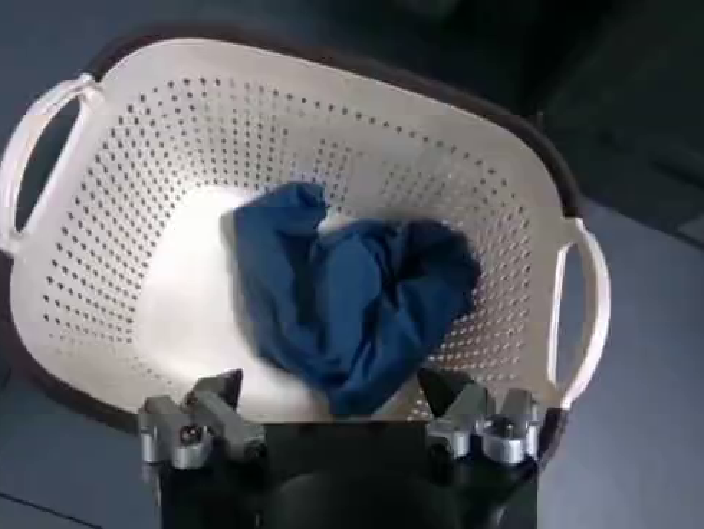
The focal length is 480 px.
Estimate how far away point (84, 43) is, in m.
0.64
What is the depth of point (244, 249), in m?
0.53
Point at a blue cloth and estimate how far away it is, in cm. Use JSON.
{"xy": [359, 292], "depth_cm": 46.9}
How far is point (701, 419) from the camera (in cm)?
55.8
